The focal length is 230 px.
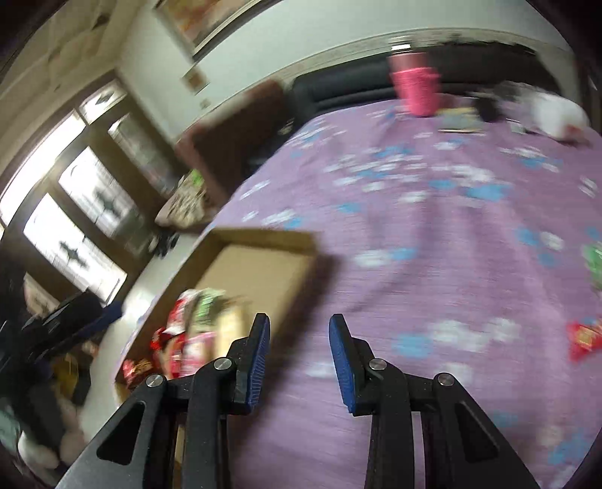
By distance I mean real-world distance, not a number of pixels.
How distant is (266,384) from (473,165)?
0.339m

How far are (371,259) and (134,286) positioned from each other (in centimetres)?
318.8

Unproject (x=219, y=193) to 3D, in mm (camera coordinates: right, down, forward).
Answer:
(-475, -406, 1319)

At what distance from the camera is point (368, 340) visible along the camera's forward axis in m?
0.171

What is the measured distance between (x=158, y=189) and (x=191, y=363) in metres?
3.101

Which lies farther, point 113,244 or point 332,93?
point 113,244

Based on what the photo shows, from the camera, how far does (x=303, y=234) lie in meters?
0.230

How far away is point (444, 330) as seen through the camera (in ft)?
0.478

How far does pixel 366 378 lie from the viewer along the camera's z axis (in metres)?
0.074

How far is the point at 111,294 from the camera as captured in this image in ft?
7.457

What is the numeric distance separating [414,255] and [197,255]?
29.2cm

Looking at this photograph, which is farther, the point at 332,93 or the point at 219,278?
the point at 332,93

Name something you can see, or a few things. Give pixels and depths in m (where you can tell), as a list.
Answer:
- red snack [583,339]
- box [263,236]: 0.276 m
- green snack [595,259]

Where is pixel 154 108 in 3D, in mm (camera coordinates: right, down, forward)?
(-1953, -2070, 2194)

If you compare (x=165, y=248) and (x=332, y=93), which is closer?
(x=332, y=93)

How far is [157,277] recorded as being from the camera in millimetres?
2239

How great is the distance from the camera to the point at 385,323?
6.83 inches

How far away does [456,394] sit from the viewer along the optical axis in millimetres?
54
